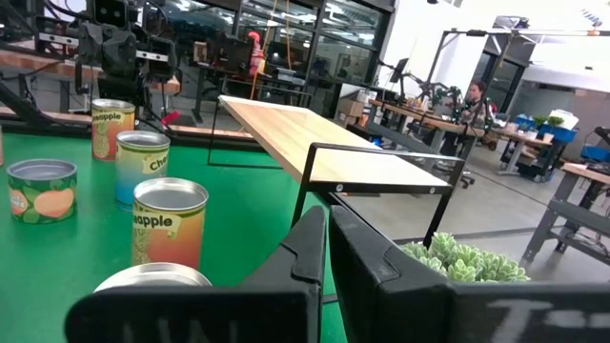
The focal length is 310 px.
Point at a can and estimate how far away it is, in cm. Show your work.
Pixel: (169, 221)
Endpoints: (133, 219), (203, 224)
Size in the image = √((203 − 133)² + (224 − 219)²) = 70 px
Physical size ≈ 6.3 cm
Depth = focal length × physical size / size in the image = 310 × 6.3 / 70 = 27.9 cm
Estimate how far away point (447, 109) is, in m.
3.226
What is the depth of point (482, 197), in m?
3.344
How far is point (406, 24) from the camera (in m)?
4.009
